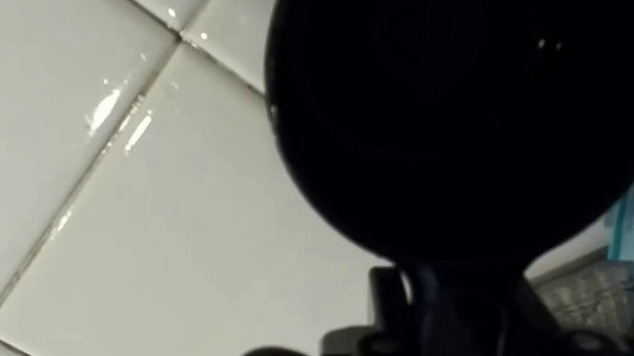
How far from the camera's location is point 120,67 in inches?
7.48

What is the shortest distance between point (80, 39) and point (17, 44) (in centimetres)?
1.6

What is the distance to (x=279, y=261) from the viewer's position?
0.212 m

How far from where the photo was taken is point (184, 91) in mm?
193

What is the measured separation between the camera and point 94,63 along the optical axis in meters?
0.189

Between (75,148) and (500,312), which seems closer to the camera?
(500,312)

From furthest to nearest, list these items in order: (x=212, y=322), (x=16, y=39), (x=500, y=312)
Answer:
(x=212, y=322)
(x=16, y=39)
(x=500, y=312)

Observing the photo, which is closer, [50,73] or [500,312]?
[500,312]

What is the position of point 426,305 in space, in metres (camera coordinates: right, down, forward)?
(0.023, 0.027, 0.149)

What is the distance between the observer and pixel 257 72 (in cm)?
19.3

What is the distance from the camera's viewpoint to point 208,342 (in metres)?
0.221

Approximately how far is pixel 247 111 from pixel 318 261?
51mm

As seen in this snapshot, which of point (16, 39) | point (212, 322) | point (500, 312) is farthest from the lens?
point (212, 322)

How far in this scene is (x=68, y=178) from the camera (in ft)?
0.654

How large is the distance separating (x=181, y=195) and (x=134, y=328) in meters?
0.047

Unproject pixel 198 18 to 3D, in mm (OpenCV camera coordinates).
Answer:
(-31, -41, 187)

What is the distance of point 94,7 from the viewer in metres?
0.185

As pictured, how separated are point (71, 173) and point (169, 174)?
1.05 inches

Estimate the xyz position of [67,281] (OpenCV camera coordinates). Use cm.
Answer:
(-7.4, 3.1, 21.0)

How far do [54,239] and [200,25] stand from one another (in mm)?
75

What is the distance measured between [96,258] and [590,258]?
0.487 feet

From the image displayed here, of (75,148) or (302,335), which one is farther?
(302,335)

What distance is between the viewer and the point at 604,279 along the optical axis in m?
0.210
